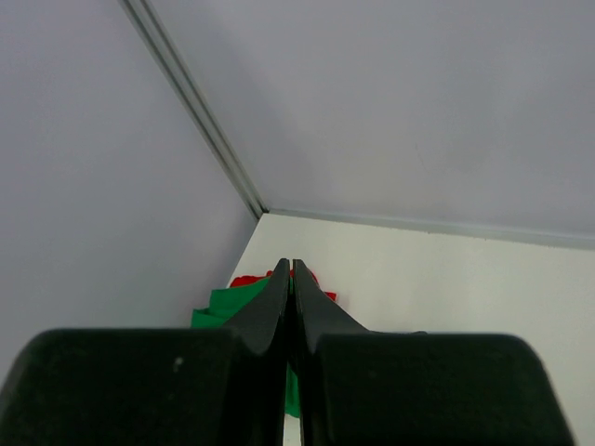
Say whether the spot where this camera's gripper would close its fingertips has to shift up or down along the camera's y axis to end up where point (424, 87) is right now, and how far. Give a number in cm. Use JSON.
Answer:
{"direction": "up", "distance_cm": 20.1}

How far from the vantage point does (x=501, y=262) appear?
61.1cm

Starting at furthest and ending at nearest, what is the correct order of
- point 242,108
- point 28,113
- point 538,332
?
point 242,108, point 538,332, point 28,113

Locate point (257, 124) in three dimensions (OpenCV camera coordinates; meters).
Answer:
(-0.074, -0.182, 0.656)

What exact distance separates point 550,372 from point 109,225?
2.169 feet

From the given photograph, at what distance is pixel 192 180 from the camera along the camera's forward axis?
679 mm

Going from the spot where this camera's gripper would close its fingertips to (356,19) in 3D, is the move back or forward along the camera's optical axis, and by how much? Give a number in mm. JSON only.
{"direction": "forward", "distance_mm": 294}

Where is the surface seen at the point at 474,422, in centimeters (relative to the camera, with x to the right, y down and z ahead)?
(1.5, 1.6, 3.0)

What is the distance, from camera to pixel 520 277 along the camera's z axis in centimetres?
58.7

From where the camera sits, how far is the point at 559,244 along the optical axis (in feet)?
1.969

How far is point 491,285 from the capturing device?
594mm

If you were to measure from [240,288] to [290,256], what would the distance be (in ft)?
0.452

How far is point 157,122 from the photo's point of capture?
1.947 ft

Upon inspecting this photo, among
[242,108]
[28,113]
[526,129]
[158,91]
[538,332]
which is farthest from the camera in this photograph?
[242,108]

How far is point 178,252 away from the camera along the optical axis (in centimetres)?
66.8

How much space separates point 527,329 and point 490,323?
0.050 metres

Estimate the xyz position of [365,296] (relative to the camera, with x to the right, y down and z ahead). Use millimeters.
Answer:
(120, 128, 650)

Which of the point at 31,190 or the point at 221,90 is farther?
the point at 221,90

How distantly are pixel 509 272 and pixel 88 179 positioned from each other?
0.662 meters

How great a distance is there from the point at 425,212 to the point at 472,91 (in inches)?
10.51

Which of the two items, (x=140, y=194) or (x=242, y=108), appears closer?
(x=140, y=194)

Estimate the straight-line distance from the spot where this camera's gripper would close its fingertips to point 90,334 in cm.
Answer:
11.6

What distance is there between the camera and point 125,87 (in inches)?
21.04

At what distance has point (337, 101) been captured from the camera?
1.816 feet

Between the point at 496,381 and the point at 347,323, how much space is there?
55 millimetres

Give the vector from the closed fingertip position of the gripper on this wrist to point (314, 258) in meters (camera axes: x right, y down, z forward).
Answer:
(0.036, 0.049, 0.583)
